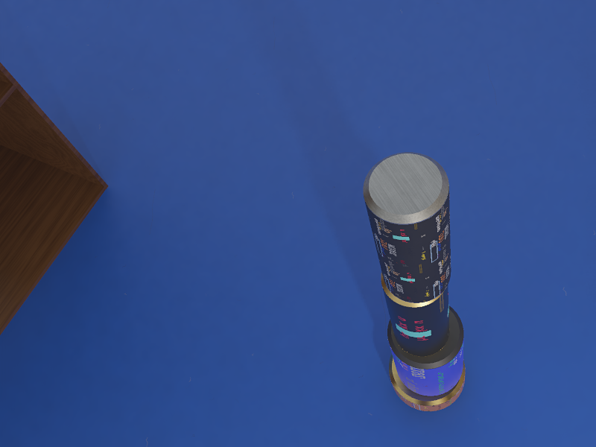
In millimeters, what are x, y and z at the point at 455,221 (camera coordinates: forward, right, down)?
(827, 208, -2)

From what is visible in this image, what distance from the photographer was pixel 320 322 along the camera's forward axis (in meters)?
0.80

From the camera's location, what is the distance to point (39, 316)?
0.90 m

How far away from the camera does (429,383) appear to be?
64.2 cm

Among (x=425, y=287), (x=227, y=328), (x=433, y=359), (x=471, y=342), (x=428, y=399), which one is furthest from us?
(x=227, y=328)

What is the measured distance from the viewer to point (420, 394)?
689 millimetres

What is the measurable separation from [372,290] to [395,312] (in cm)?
28.5

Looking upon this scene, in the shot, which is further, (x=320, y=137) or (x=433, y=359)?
(x=320, y=137)

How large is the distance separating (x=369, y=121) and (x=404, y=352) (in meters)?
0.43

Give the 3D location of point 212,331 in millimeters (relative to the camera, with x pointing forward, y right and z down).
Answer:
(826, -112, 142)

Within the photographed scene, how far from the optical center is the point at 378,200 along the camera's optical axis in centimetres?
38.6

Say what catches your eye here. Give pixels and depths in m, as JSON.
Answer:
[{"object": "can", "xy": [410, 224], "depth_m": 0.379}]

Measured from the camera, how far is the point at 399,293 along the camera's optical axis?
0.48 meters

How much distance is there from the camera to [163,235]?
0.92 m

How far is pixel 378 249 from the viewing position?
0.44 metres

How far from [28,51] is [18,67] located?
41mm

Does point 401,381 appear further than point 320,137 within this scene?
No

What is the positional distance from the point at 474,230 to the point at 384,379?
0.747 feet
